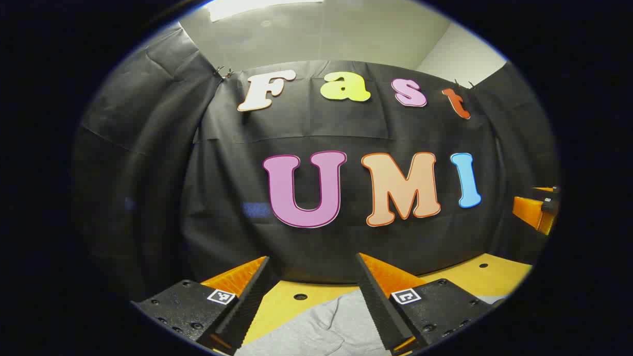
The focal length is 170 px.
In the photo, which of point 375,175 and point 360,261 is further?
point 375,175

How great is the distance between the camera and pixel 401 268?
0.513 metres

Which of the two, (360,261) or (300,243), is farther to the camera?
(300,243)

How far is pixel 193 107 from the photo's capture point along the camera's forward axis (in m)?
0.520

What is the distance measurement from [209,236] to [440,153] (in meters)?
1.052

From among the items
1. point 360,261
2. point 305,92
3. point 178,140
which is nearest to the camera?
point 360,261

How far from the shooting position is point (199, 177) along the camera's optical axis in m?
0.566

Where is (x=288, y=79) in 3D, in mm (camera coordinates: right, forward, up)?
(-136, 669, 555)

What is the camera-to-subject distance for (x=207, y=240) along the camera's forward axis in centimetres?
52.9

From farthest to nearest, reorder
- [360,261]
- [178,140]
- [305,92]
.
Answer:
[305,92]
[178,140]
[360,261]

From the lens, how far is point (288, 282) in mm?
565

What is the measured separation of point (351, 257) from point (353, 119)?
619 millimetres

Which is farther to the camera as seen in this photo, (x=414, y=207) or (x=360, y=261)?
(x=414, y=207)

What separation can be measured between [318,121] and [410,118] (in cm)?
40.6

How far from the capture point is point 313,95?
2.115ft

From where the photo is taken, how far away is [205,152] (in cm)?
58.3

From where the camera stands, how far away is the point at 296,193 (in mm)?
587

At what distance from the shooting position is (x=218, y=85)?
0.674 meters

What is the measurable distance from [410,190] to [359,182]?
203 millimetres

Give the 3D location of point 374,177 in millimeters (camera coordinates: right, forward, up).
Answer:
(207, 561, 3)

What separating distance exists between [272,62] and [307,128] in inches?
24.18

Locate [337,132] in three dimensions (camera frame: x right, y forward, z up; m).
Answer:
(0.080, 0.601, 0.196)

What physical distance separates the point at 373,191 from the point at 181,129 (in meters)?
0.805
